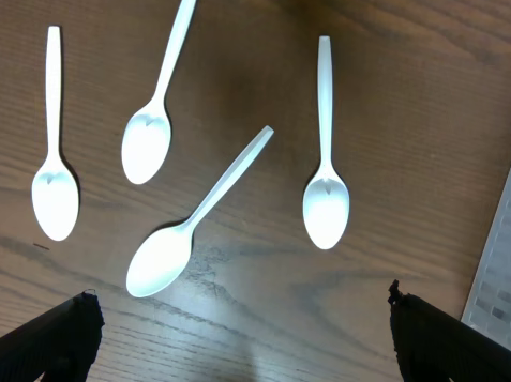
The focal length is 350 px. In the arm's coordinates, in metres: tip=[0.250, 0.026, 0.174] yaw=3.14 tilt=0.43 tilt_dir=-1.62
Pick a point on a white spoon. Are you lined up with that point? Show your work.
White spoon: at (327, 195)
Where the gripper would land: (235, 226)
Offset right in the picture ≈ 0.073 m
Offset up in the picture ≈ 0.025 m
Picture right, in the arm's axes = (cos(yaw), sin(yaw)) = (cos(3.14), sin(3.14)) = (-1.000, 0.002)
Picture up, in the arm's axes = (-sin(yaw), cos(yaw)) = (-0.002, -1.000)
Move = offset right * picture right + offset up * picture up = 0.073 * (-1.000, 0.002) + 0.025 * (-0.002, -1.000) = (-0.073, -0.025) m
New position = tip + move = (0.250, 0.026) + (-0.073, -0.025) = (0.177, 0.001) m
Distance to move = sqrt((-0.073)^2 + (-0.025)^2) = 0.077 m
Lined up (within 0.02 m)? 0.077 >= 0.02, so no
